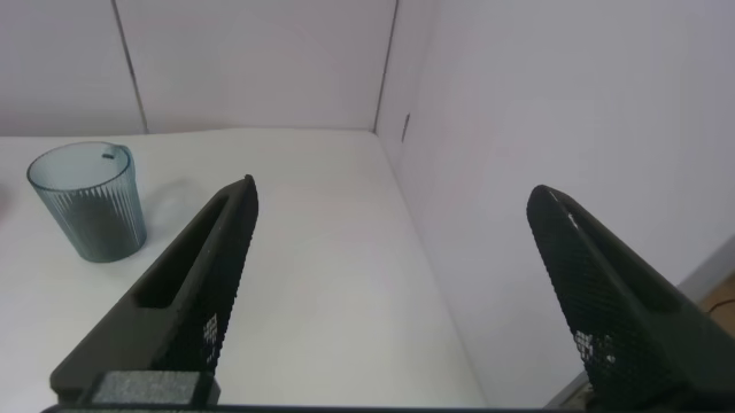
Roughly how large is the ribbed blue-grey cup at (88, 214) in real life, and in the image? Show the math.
Actual size ≈ 12.8 cm
Edges: (76, 144), (97, 261)
Size in pixels = sqrt((97 - 76)^2 + (261 - 144)^2) = 119 px
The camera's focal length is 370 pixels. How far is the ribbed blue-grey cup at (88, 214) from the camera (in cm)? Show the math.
Depth = focal length * actual size / size in pixels = 370 * 12.8 / 119 = 39.8 cm
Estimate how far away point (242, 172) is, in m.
0.562
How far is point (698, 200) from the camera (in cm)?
18.5
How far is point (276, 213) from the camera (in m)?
0.506
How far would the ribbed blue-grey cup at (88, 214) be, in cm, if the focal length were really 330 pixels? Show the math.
Depth = focal length * actual size / size in pixels = 330 * 12.8 / 119 = 35.5 cm
